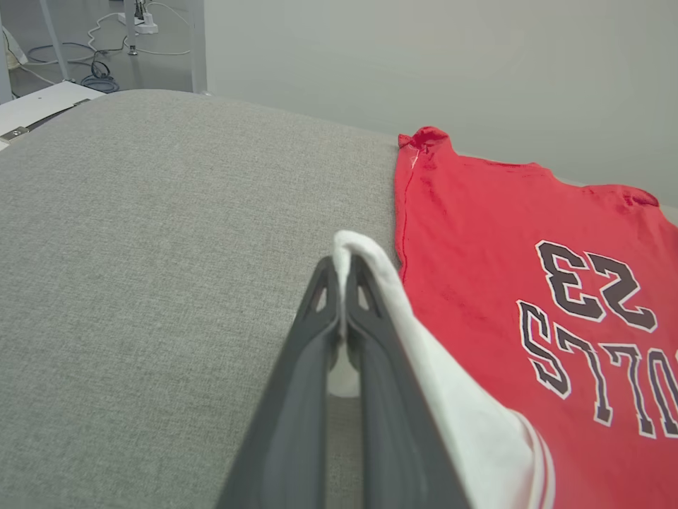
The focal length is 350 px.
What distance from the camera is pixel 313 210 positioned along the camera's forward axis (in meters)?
0.279

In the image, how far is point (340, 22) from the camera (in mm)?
550

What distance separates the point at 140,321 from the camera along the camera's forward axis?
7.54 inches

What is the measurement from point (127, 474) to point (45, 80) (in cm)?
138.9

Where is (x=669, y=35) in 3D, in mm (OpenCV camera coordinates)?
(498, -328, 492)

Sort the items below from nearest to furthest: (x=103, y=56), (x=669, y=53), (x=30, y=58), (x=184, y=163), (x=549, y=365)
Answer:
(x=549, y=365) < (x=184, y=163) < (x=669, y=53) < (x=30, y=58) < (x=103, y=56)

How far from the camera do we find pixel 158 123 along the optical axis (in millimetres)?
340

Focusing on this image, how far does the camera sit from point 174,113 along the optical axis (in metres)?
0.363

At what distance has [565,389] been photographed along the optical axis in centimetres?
21.3

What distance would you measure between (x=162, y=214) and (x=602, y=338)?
1.080 feet

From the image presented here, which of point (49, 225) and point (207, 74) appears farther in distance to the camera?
point (207, 74)

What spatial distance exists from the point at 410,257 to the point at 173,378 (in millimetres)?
172

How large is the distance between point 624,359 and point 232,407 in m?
0.259

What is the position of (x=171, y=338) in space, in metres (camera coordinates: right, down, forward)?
(-0.093, 0.047, 0.189)

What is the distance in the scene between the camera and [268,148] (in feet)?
1.105

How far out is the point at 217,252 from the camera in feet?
0.764

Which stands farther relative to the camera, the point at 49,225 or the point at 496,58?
the point at 496,58

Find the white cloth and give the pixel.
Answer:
(388, 278)
